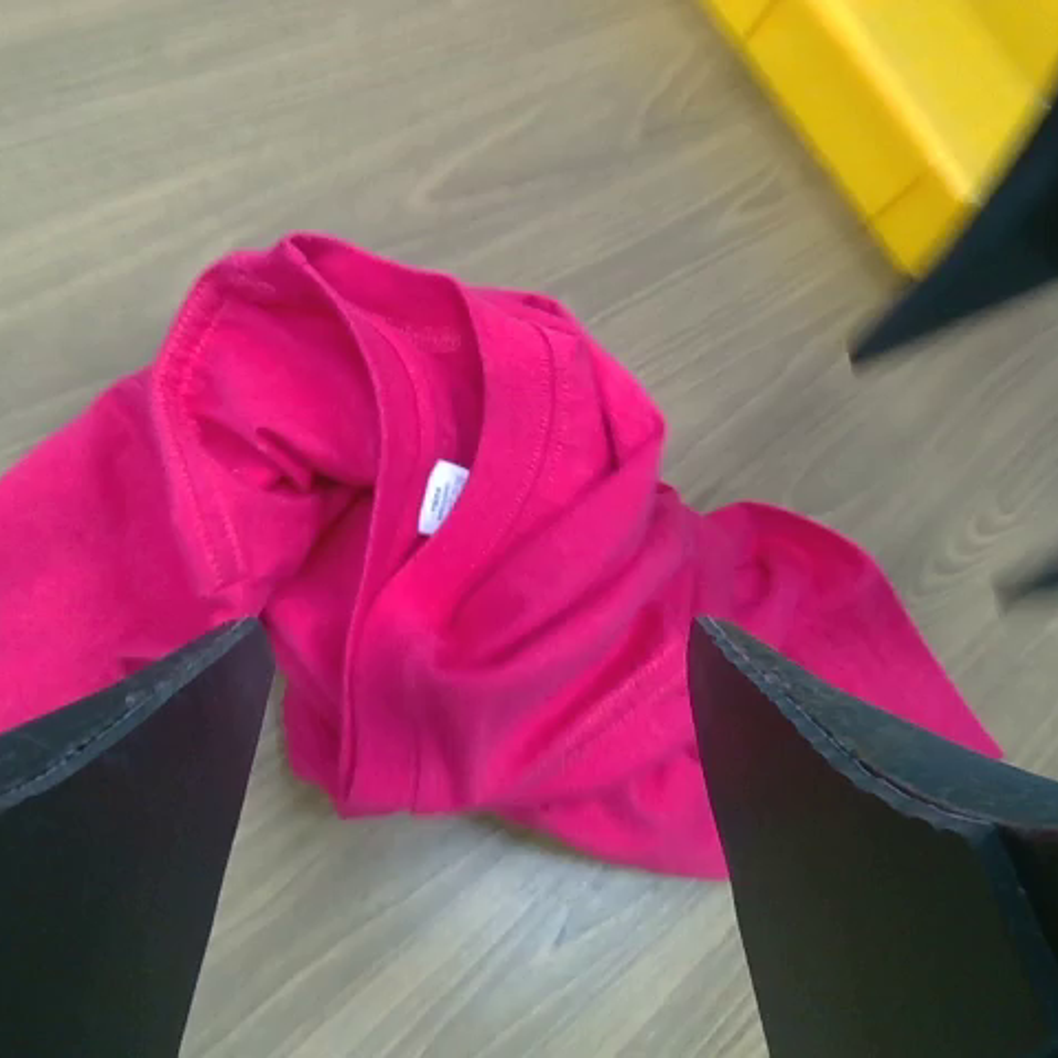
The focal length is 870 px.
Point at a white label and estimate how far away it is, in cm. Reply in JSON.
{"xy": [448, 479], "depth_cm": 27.7}
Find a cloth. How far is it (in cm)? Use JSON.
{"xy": [488, 662], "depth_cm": 24.7}
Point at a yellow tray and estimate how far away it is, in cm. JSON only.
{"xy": [889, 100], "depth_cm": 43.5}
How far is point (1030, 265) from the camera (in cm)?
26.5
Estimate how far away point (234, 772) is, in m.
0.131
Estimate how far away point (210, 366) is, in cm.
26.1
